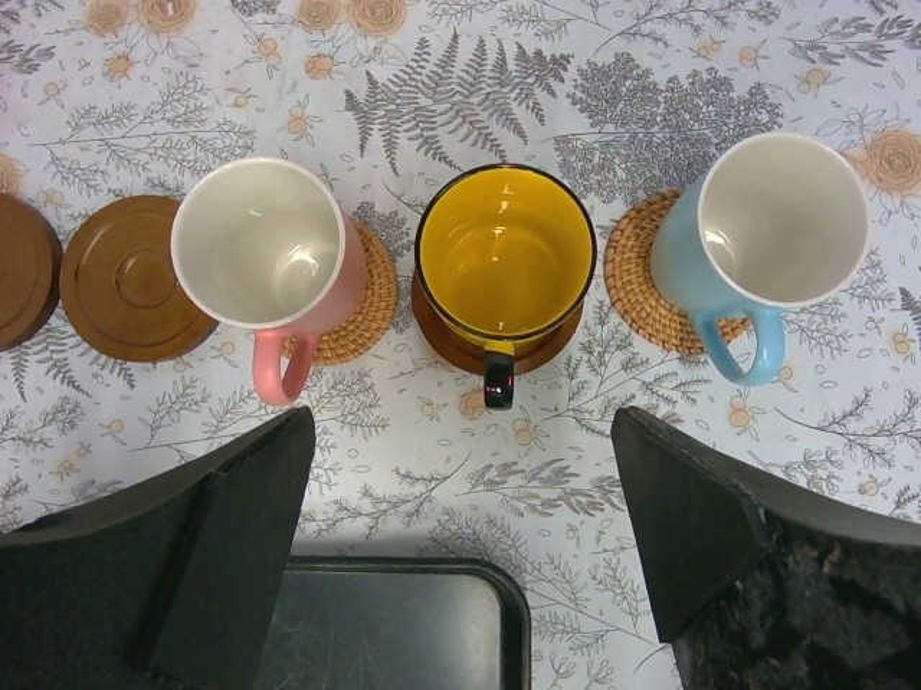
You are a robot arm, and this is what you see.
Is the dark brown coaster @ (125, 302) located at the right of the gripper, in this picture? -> No.
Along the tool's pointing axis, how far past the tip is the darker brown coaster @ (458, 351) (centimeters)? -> 15
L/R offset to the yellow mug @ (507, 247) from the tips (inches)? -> right: 1
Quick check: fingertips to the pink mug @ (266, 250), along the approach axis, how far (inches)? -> 7
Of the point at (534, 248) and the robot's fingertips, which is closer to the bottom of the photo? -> The robot's fingertips.
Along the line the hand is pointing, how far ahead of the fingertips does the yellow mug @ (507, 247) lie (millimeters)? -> 199
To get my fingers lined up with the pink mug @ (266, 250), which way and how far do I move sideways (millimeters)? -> left: 119
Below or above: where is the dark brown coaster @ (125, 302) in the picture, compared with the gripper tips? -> Above.
